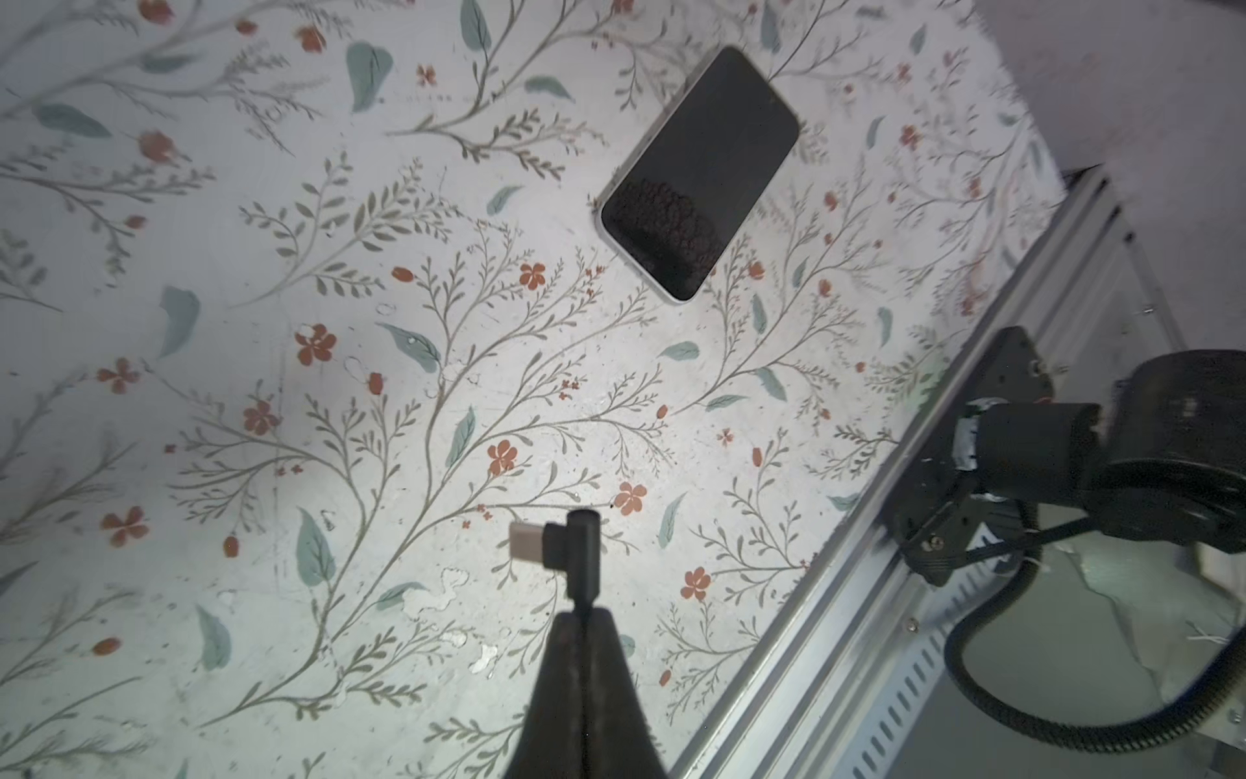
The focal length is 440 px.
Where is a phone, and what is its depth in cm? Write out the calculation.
Position in the image: (703, 166)
Endpoints: (649, 132), (751, 209)
Span in pixels = sqrt((751 - 649)^2 + (209 - 132)^2) = 128 px
Actual span ≈ 7.1 cm
Distance = focal length * actual span / span in pixels = 440 * 7.1 / 128 = 24.4 cm
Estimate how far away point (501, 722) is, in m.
0.206
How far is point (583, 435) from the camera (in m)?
0.224
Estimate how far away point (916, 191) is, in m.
0.309
